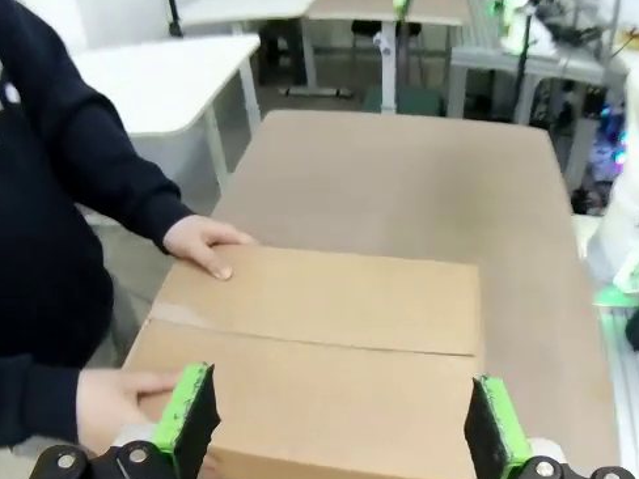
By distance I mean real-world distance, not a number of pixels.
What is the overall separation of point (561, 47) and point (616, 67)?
0.226m

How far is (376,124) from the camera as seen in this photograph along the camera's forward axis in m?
0.923

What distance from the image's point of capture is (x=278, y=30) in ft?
8.765

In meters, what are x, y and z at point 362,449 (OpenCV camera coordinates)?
(0.036, 0.175, 0.370)

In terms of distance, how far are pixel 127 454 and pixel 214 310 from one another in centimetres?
40.6

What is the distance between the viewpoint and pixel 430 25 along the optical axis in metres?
2.747

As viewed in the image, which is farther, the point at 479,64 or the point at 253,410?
the point at 479,64

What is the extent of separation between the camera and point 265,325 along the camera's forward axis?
0.474m

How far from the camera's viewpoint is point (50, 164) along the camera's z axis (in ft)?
1.802

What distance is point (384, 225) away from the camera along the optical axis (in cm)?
71.6

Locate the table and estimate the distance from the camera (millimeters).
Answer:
[414, 178], 793 millimeters

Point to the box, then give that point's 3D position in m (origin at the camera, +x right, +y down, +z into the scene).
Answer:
(322, 347), at (0.003, 0.103, 0.448)

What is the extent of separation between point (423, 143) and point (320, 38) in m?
2.540

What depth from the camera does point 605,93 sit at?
146.1 cm

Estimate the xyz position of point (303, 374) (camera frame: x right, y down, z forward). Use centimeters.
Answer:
(-1.5, 12.5, 42.8)

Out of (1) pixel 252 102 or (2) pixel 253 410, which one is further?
(1) pixel 252 102

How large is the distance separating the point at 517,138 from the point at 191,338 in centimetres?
71.6

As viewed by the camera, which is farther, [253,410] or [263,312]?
[263,312]

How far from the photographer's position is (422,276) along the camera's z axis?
0.502 metres
